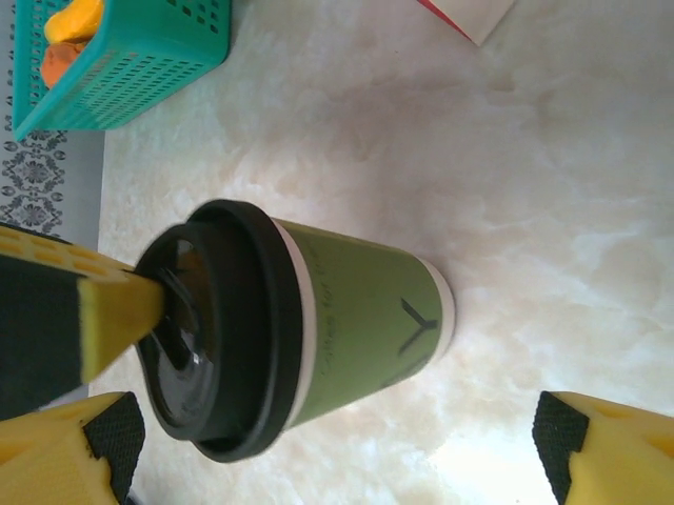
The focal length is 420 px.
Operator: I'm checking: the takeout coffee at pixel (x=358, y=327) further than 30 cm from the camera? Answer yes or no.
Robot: No.
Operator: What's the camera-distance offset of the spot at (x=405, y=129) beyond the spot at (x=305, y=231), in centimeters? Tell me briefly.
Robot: About 8.4 cm further away.
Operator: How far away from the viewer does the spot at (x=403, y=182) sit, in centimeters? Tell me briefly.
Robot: 22.5 cm or so.
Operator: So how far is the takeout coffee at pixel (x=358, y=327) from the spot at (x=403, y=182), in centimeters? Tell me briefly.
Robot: roughly 11.2 cm
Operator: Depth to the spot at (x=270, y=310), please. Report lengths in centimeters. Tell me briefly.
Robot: Around 11.7 cm.
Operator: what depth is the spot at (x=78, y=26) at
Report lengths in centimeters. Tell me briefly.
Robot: Close to 43.9 cm.
